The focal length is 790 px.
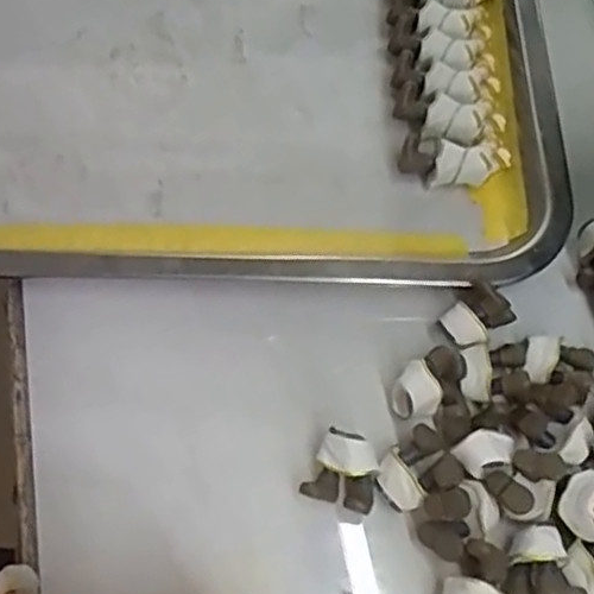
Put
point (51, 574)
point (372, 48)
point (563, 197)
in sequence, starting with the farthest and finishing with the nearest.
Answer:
point (372, 48), point (563, 197), point (51, 574)

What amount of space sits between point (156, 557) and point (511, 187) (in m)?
0.214

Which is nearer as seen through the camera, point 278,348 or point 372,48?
point 278,348

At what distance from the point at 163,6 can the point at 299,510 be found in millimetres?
246

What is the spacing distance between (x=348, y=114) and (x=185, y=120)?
75 millimetres

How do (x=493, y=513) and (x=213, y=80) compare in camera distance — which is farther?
(x=213, y=80)

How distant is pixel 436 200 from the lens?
35.4 centimetres

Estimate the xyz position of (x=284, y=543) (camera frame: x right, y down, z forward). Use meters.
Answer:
(-0.005, 0.090, 0.294)

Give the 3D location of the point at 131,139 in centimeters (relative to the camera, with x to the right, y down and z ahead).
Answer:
(-7.5, -7.1, 35.3)

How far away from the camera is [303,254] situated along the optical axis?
12.89 inches

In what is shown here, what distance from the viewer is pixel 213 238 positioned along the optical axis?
13.18 inches

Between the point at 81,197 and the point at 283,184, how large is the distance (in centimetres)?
8.9

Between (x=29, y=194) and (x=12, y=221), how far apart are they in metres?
0.014

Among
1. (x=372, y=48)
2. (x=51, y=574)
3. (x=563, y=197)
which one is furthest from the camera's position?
(x=372, y=48)

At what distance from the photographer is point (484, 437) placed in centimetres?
29.5

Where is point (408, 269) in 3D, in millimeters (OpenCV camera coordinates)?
(44, -11, 321)

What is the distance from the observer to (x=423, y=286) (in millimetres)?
323

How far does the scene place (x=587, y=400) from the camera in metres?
0.312

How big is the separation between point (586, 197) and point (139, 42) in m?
0.217

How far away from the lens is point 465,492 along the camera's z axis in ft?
0.954

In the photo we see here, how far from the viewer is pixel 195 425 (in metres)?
0.306

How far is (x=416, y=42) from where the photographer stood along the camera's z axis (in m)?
0.357

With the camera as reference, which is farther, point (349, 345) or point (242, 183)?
point (242, 183)
